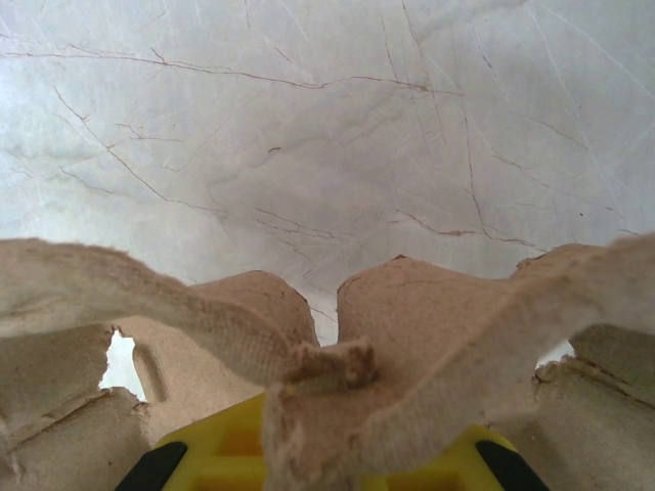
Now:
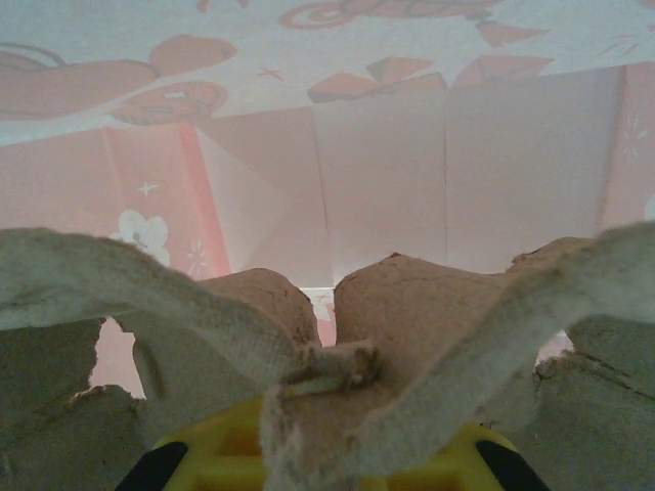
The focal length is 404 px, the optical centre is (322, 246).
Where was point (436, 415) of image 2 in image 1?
on the gripper
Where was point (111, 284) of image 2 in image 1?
moved
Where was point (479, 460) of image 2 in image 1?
on the gripper
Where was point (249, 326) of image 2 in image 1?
moved
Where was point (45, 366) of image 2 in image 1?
moved
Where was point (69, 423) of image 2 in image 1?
moved
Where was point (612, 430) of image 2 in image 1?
moved
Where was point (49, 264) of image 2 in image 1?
moved
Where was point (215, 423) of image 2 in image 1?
on the gripper
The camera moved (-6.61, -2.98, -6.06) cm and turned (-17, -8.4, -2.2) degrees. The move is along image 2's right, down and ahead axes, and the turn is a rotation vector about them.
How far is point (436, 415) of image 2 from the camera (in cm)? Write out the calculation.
Same point in image 1: it moves with the camera, so can't triangulate
Estimated depth ≈ 5.4 cm
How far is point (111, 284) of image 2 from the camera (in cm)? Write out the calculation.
Same point in image 1: it moved, so can't triangulate
Estimated depth ≈ 6.6 cm
